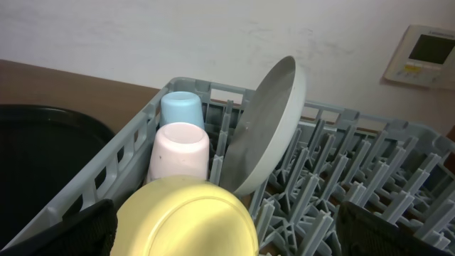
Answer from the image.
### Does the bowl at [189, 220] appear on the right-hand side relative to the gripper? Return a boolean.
false

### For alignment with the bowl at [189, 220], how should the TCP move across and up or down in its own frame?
Move 1.0 in left and 2.1 in down.

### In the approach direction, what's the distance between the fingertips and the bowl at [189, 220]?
About 1.8 in, forward only.

